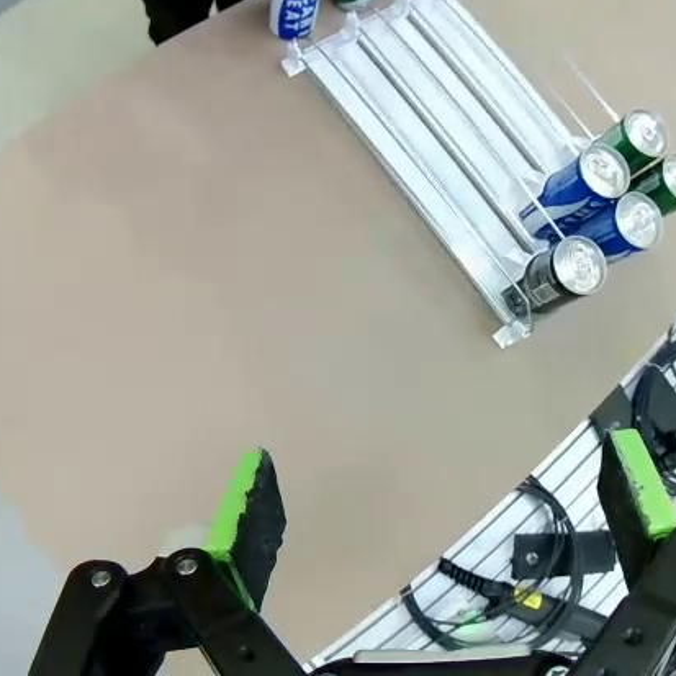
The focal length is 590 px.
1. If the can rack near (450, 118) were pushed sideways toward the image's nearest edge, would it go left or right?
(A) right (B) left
(A) right
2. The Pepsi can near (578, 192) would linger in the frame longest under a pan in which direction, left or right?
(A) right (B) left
(A) right
